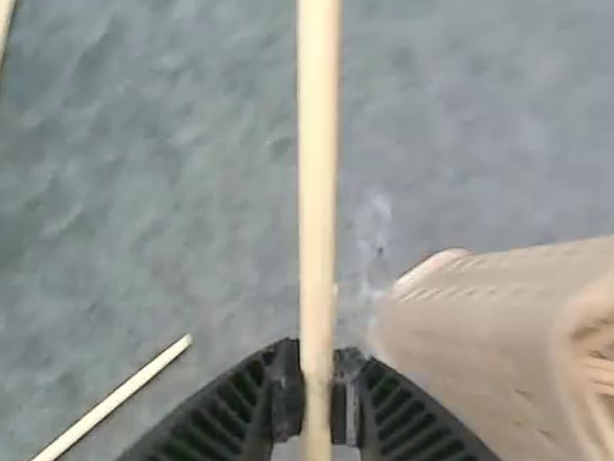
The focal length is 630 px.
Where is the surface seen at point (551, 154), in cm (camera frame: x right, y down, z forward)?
(14.2, -4.5, 36.2)

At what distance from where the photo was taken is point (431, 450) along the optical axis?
0.098m

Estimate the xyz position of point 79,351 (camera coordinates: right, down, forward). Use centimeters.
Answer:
(-9.9, 5.3, 28.7)

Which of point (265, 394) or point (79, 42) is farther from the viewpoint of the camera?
point (79, 42)

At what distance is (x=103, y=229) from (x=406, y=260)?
0.148m

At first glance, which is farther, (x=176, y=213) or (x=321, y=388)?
(x=176, y=213)

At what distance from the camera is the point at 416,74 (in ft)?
1.120

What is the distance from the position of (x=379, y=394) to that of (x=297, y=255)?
0.658ft

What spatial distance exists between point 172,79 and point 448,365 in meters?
0.181

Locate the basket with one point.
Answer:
(495, 344)

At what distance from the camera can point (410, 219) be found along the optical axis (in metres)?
0.334

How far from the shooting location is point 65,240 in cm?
28.9

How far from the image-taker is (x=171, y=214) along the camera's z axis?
0.989 feet

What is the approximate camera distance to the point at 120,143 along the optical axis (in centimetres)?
29.8

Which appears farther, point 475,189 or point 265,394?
point 475,189

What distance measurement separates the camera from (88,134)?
0.966 ft

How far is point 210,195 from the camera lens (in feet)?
1.007
